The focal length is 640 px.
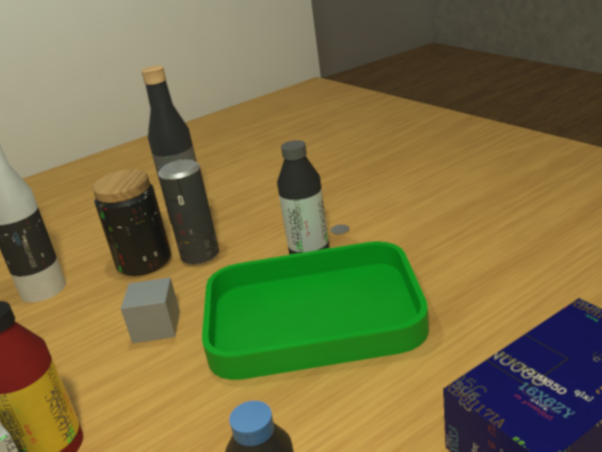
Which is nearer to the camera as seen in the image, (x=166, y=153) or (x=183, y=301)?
(x=183, y=301)

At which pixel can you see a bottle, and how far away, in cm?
(23,383), 53.5 cm

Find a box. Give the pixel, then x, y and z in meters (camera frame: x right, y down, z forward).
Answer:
[567,388], at (0.202, 0.123, 0.488)

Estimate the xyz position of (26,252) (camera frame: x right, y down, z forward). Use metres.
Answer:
(-0.340, 0.033, 0.798)

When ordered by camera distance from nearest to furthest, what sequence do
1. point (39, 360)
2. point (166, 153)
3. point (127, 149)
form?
point (39, 360) → point (166, 153) → point (127, 149)

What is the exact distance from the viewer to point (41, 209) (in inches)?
42.74

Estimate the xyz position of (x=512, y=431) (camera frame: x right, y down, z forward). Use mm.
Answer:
(151, 147, 460)

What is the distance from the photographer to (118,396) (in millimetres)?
650

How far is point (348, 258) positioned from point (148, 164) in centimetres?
55.8

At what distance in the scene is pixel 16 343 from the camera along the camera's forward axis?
53.2cm

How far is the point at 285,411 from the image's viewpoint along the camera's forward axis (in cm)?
60.1

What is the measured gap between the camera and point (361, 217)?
0.909 m

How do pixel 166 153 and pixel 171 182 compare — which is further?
pixel 166 153

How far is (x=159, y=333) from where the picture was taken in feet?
2.362

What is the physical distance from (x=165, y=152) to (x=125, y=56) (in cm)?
46.2

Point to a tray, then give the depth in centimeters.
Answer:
[312,311], 72.6 centimeters

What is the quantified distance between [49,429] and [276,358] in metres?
0.215

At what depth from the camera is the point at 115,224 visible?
808mm

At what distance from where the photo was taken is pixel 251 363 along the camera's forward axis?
63.8 cm

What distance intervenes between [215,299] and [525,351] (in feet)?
1.214
